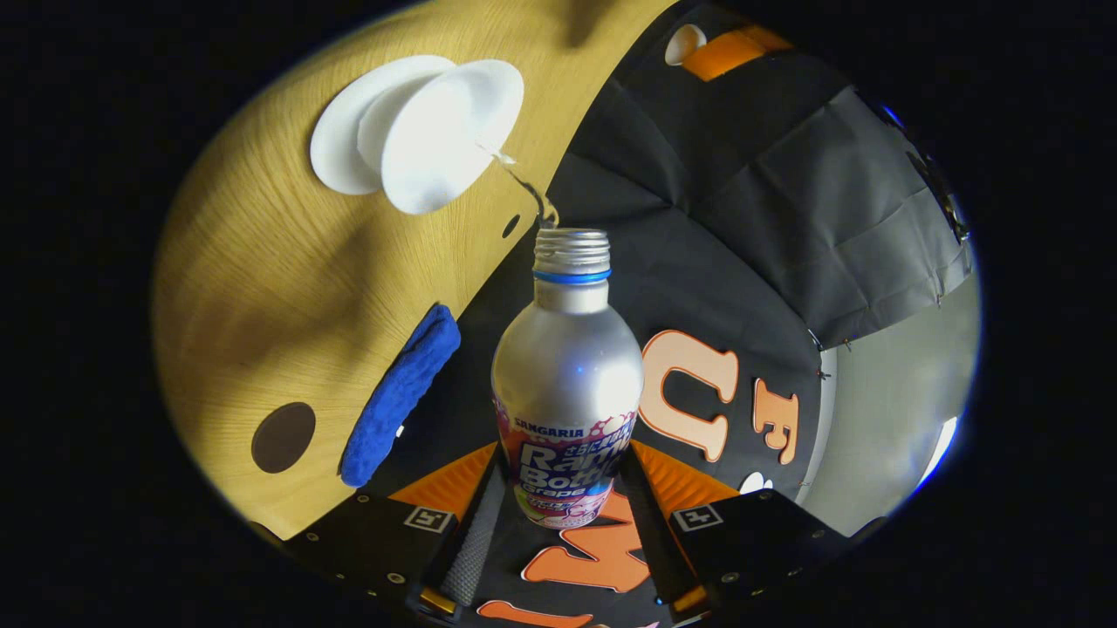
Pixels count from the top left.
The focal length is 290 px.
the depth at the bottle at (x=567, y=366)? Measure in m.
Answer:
0.09m
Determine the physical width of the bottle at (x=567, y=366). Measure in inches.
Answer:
2in
